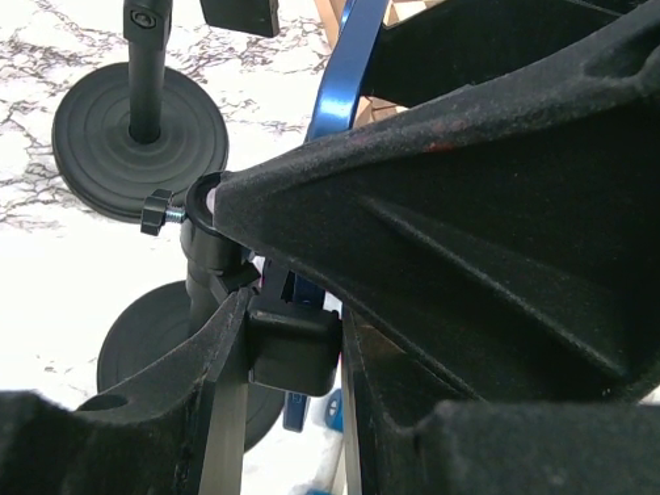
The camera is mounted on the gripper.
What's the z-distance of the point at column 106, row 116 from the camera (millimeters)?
325 millimeters
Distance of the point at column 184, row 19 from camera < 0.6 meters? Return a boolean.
true
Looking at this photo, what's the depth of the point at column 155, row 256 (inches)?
13.1 inches
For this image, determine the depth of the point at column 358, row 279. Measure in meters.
0.099 meters
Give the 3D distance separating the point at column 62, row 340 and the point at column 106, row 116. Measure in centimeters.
14.2 centimeters
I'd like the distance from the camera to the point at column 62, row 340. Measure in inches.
11.9 inches
